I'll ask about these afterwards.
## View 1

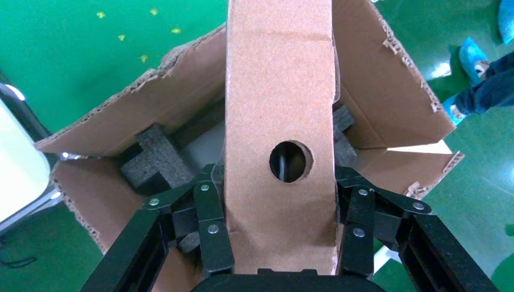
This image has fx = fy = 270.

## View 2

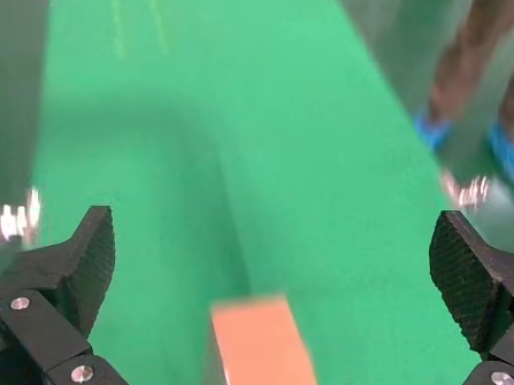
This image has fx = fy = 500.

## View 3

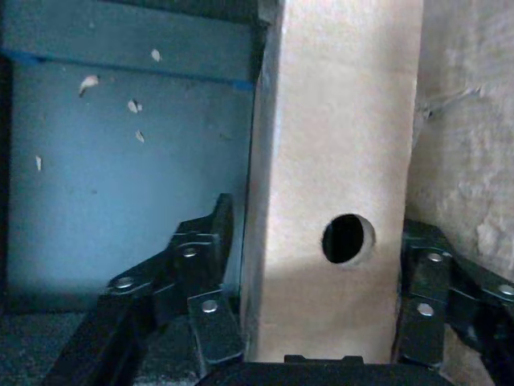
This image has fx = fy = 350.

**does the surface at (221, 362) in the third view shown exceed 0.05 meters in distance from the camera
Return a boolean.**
true

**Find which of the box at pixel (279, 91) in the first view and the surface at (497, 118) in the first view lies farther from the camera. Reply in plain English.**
The surface at (497, 118) in the first view, by depth.

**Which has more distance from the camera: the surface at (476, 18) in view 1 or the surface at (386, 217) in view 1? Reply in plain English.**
The surface at (476, 18) in view 1 is further.

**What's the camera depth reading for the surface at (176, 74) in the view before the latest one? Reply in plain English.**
Depth: 0.84 meters.

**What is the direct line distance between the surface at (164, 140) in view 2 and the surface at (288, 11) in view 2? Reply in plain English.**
Looks like 0.39 meters.

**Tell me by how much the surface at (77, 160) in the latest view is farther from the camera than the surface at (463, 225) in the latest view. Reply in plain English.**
I'd say 0.14 meters.

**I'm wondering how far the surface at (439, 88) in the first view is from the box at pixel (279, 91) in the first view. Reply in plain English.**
It's about 1.62 meters.

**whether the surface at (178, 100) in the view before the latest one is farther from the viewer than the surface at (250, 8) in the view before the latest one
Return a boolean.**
false

